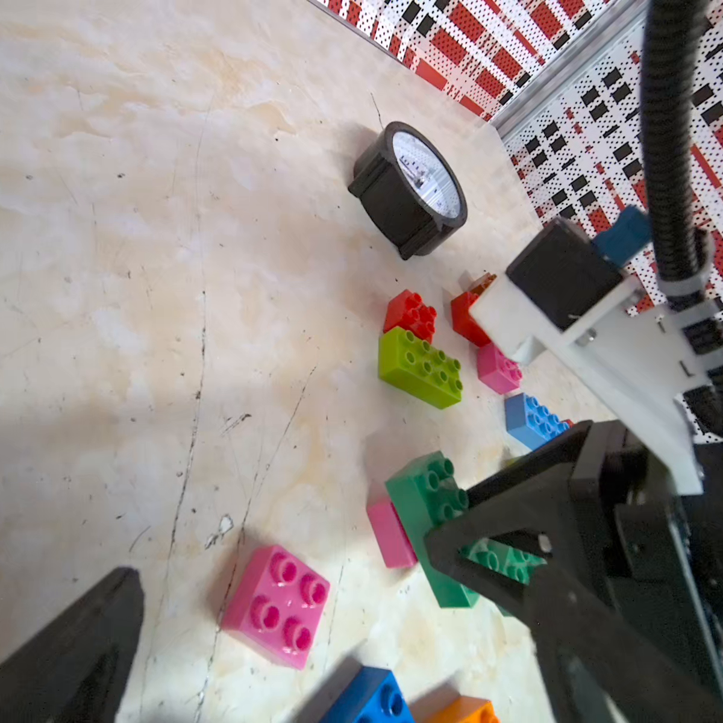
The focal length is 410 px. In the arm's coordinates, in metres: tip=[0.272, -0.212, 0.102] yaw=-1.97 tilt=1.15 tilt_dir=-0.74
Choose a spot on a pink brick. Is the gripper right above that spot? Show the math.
Pink brick: pixel (272, 619)
Spot straight below the gripper: (189, 606)
Gap right in the image ≈ 0.026 m
Gap up in the image ≈ -0.004 m
Image right, in the arm's axes = (cos(yaw), sin(yaw)) = (cos(-1.97), sin(-1.97)) = (-0.389, -0.921)
Image up, in the arm's axes = (-sin(yaw), cos(yaw)) = (0.921, -0.389)
Move = gap right × image right + gap up × image up = 0.026 × (-0.389, -0.921) + (-0.004) × (0.921, -0.389) = (-0.014, -0.022) m
New position = tip + move = (0.272, -0.212) + (-0.014, -0.022) = (0.258, -0.234) m
Length of the move = √((-0.014)² + (-0.022)²) = 0.026 m
Lined up (within 0.02 m)? 0.026 ≥ 0.02, so no
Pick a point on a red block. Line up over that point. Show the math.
Red block: pixel (408, 314)
Spot straight below the gripper: (189, 606)
Gap right in the image ≈ 0.117 m
Gap up in the image ≈ 0.171 m
Image right, in the arm's axes = (cos(yaw), sin(yaw)) = (cos(-1.97), sin(-1.97)) = (-0.389, -0.921)
Image up, in the arm's axes = (-sin(yaw), cos(yaw)) = (0.921, -0.389)
Move = gap right × image right + gap up × image up = 0.117 × (-0.389, -0.921) + 0.171 × (0.921, -0.389) = (0.112, -0.174) m
New position = tip + move = (0.272, -0.212) + (0.112, -0.174) = (0.384, -0.386) m
Length of the move = √(0.112² + (-0.174)²) = 0.207 m
Lined up already (within 0.02 m)? 0.207 ≥ 0.02, so no
